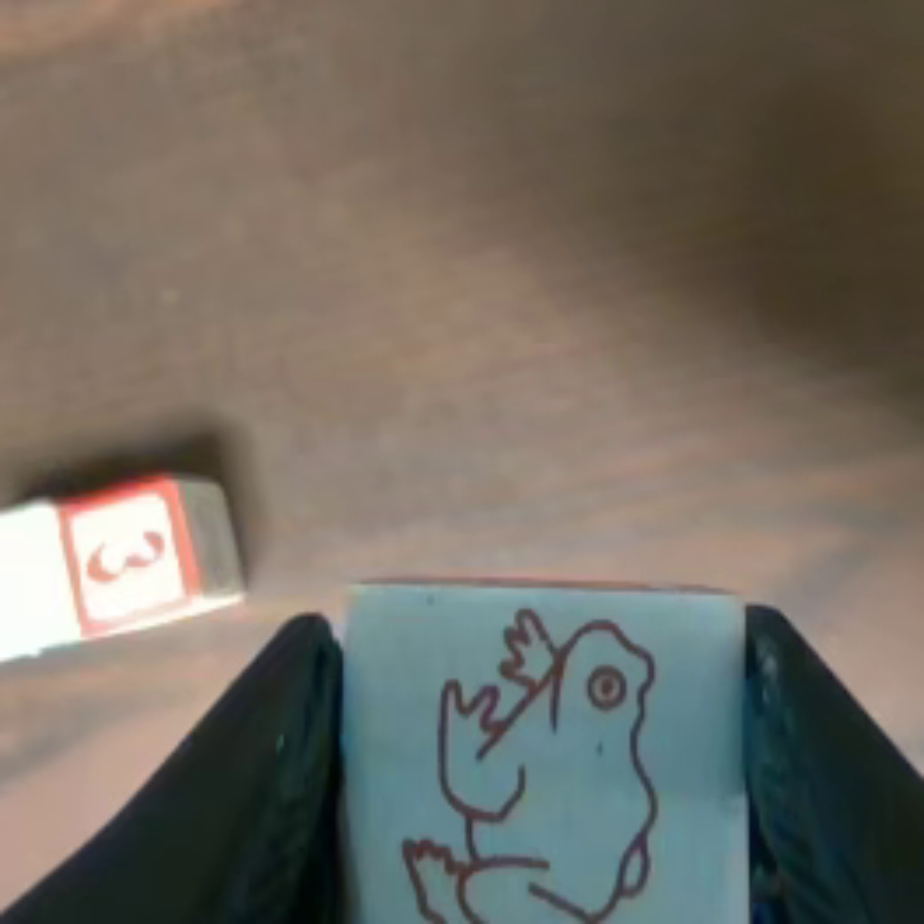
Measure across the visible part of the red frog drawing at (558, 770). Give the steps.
Physical size ≈ 1.5 cm
Edges: (439, 770), (645, 770)
Size in pixels = 645 - 439 = 206 px
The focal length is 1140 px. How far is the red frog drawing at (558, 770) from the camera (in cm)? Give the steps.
Distance = focal length × physical size / size in pixels = 1140 × 1.5 / 206 = 8.3 cm
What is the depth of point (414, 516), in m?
0.282
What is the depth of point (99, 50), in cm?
31.9
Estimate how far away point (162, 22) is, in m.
0.318
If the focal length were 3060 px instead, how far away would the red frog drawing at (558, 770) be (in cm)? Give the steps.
Distance = focal length × physical size / size in pixels = 3060 × 1.5 / 206 = 22.3 cm
